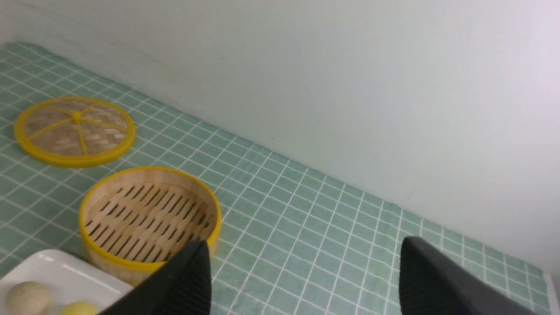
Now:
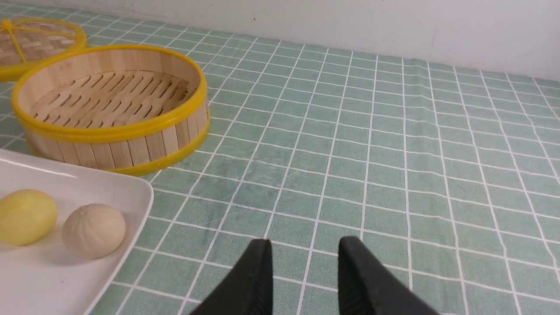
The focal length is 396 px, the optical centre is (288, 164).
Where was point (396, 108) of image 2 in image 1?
[363, 257]
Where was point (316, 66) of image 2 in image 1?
[312, 195]
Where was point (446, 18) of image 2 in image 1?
[422, 185]
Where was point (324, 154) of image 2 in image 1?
[296, 295]
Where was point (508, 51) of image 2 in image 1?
[466, 221]
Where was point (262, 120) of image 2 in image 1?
[257, 250]
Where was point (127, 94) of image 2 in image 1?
[159, 211]
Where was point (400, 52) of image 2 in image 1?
[382, 195]
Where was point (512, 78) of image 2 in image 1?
[466, 241]
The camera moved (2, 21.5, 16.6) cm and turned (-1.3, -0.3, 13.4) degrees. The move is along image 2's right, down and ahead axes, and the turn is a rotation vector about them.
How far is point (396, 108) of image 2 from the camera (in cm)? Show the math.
In image 1: (363, 257)
Lens distortion: small
Corrected for the turn = (363, 257) rotated by (1.3, 0.3, -13.4) degrees = (383, 228)
Shift in y = 228 - 108 = 120 px
Pixels from centre = 228 - 164 = 64 px
Depth = (focal length × move down - pixels from centre × move ahead) / shift = (396 × 21.5 - 64 × 16.6) / 120 = (8514 - 1062.4) / 120 = 7451.6 / 120 = 62.1 cm
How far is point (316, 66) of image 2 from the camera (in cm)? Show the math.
In image 1: (312, 195)
Lens distortion: small
Corrected for the turn = (312, 195) rotated by (1.3, 0.3, -13.4) degrees = (320, 179)
Shift in y = 179 - 66 = 113 px
Pixels from centre = 179 - 164 = 15 px
Depth = (focal length × move down - pixels from centre × move ahead) / shift = (396 × 21.5 - 15 × 16.6) / 113 = (8514 - 249) / 113 = 8265 / 113 = 73.1 cm
